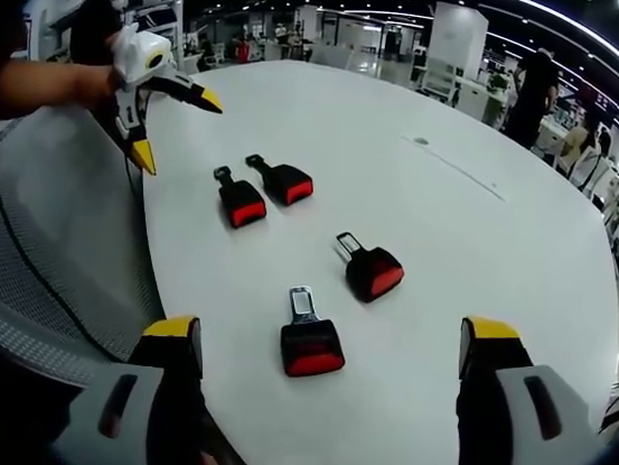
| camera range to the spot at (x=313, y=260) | 28.8 centimetres |
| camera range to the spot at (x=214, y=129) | 55.4 centimetres |
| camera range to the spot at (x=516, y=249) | 31.2 centimetres |
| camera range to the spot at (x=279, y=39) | 359.1 centimetres |
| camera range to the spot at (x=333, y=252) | 29.8 centimetres |
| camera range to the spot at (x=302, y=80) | 98.0 centimetres |
